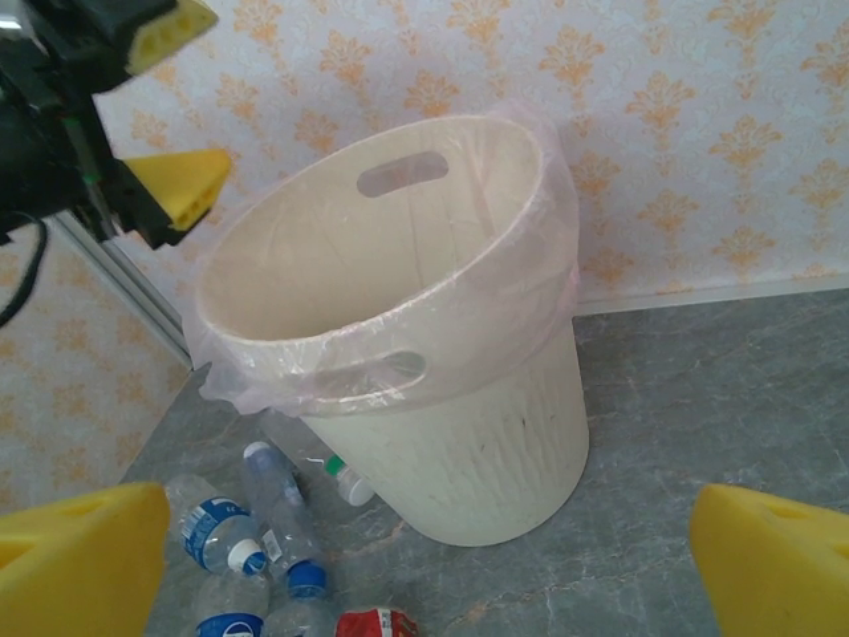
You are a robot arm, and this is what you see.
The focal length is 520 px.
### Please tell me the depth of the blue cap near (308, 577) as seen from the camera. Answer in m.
0.462 m

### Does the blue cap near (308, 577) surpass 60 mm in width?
nope

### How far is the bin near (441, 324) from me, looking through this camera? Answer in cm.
27.4 cm

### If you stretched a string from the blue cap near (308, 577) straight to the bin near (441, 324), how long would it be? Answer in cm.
31.9 cm

